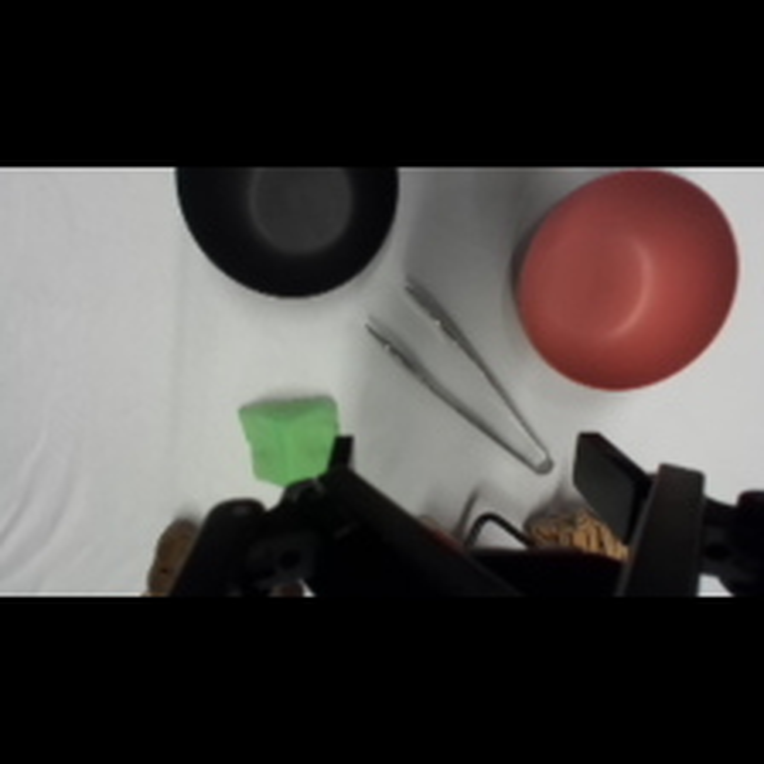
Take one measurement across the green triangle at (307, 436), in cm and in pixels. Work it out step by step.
True size ≈ 8.8 cm
Endpoints: (251, 446), (339, 432)
Apparent size = √((339 − 251)² + (446 − 432)²) = 89 px
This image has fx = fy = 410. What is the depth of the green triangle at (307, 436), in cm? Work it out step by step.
Depth = focal length × true size ÷ apparent size = 410 × 8.8 ÷ 89 = 40.5 cm
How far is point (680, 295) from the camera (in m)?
0.369
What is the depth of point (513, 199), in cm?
37.7
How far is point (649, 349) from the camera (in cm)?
38.0
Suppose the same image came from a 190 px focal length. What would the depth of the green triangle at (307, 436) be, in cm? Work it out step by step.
Depth = focal length × true size ÷ apparent size = 190 × 8.8 ÷ 89 = 18.8 cm
